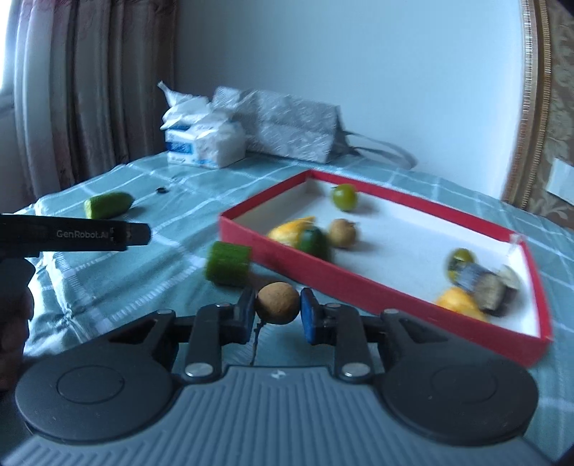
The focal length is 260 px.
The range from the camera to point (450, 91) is 53 cm.
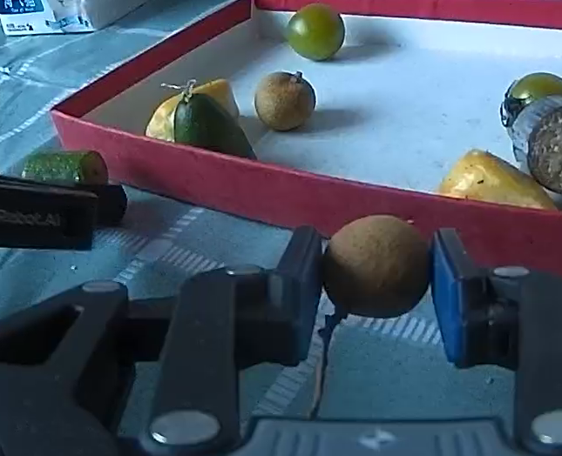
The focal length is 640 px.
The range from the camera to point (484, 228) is 20 cm.
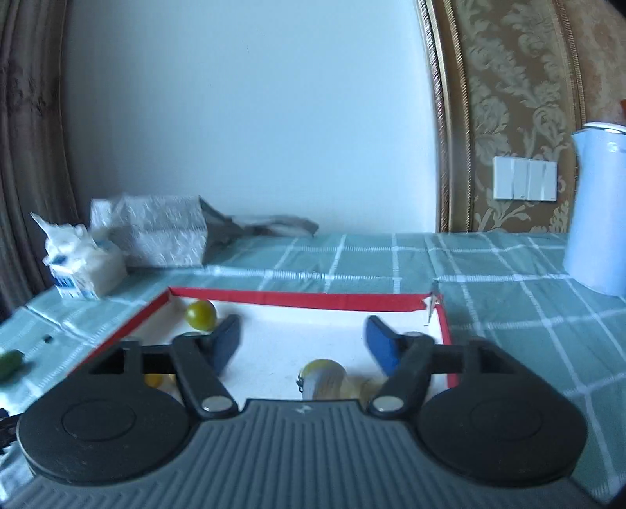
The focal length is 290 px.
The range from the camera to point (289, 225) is 56 cm.
